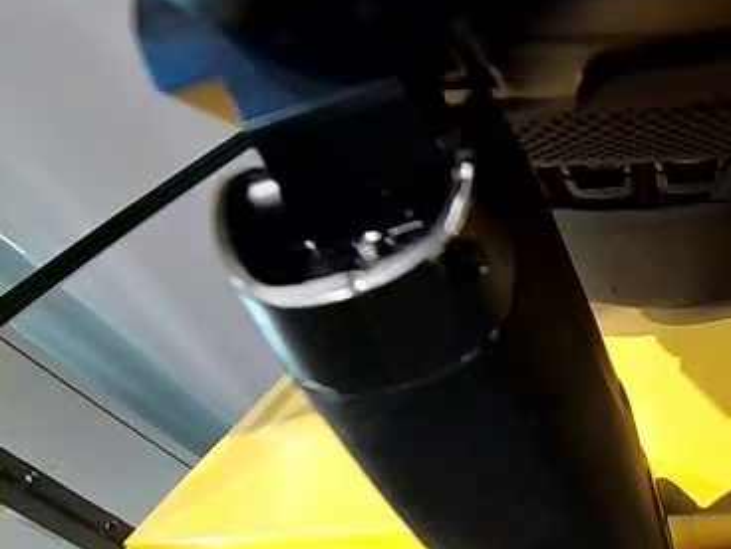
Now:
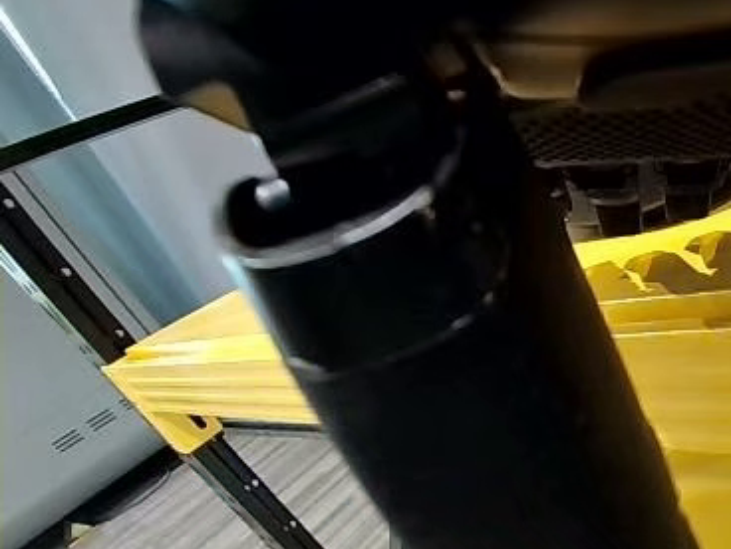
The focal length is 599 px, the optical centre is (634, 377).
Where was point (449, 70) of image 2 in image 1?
on the gripper
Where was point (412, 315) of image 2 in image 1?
on the gripper
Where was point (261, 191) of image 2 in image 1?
on the gripper
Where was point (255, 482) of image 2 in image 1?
out of view
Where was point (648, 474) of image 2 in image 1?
on the gripper
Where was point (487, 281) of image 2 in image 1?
on the gripper
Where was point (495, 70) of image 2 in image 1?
on the gripper
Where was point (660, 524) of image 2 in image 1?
on the gripper
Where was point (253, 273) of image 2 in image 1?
on the gripper
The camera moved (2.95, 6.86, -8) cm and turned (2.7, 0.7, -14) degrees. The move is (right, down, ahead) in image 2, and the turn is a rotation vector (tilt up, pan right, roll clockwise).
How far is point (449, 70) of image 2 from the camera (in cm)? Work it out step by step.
In image 1: it moves with the camera, so can't triangulate
Depth by eye ≈ 5.1 cm
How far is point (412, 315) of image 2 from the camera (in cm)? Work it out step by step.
In image 1: it moves with the camera, so can't triangulate
Depth by eye ≈ 5.2 cm
